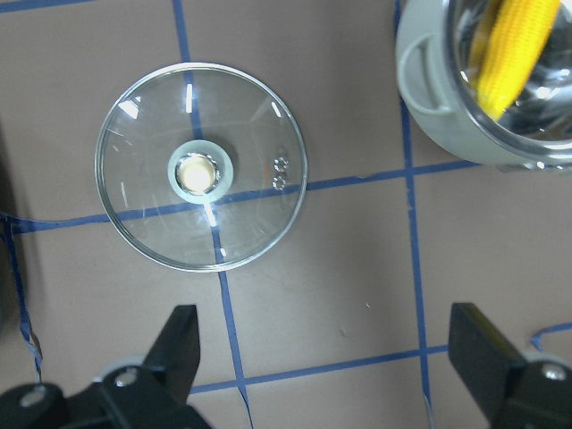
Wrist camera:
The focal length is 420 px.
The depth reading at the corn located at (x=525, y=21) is four hundred millimetres.
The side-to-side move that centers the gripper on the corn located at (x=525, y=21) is two hundred five millimetres to the right.
